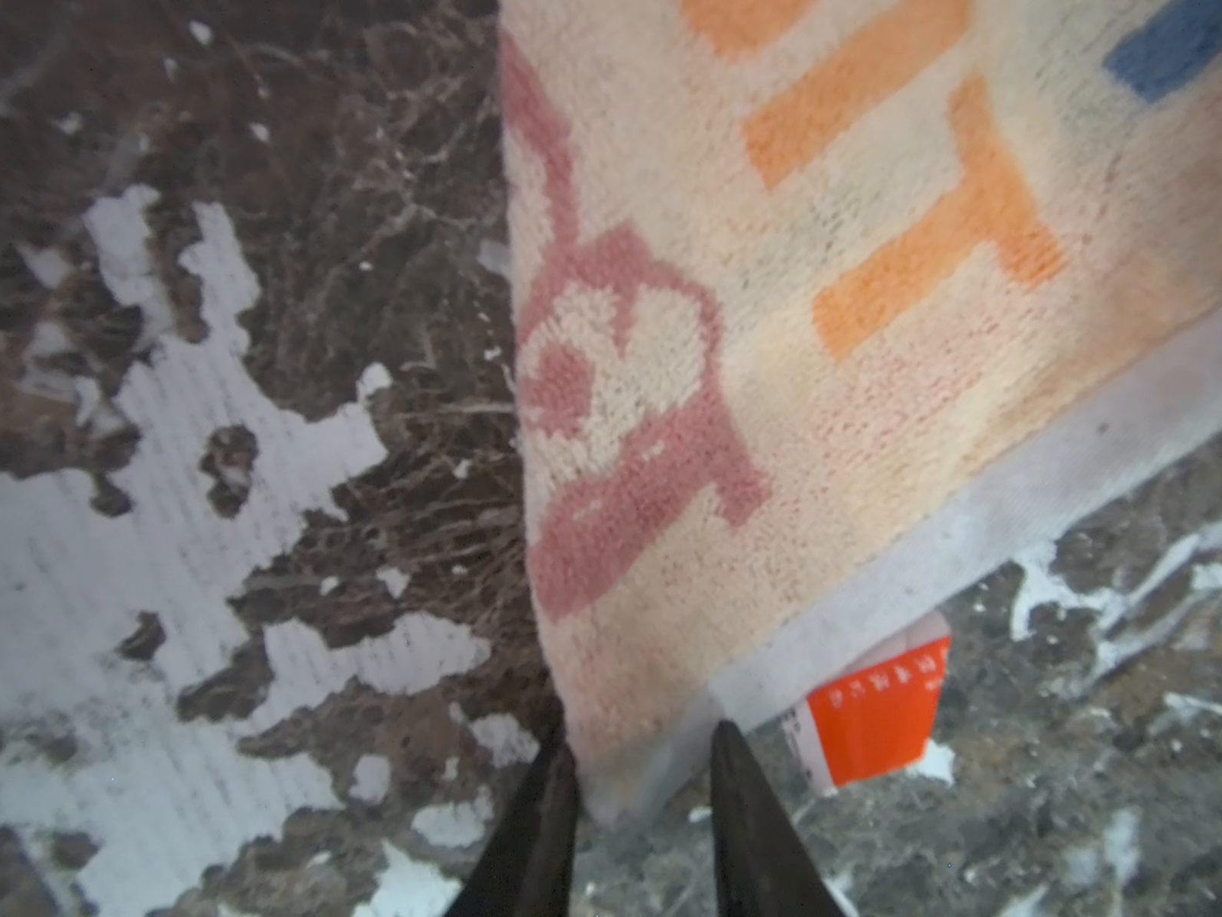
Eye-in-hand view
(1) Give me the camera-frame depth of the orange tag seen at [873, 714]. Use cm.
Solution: 9.3 centimeters
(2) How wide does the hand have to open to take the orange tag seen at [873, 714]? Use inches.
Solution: 0.8 inches
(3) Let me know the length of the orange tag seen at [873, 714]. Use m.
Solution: 0.032 meters
